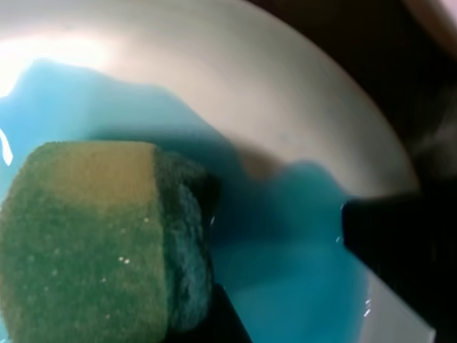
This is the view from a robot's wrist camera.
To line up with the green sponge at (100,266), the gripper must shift left.
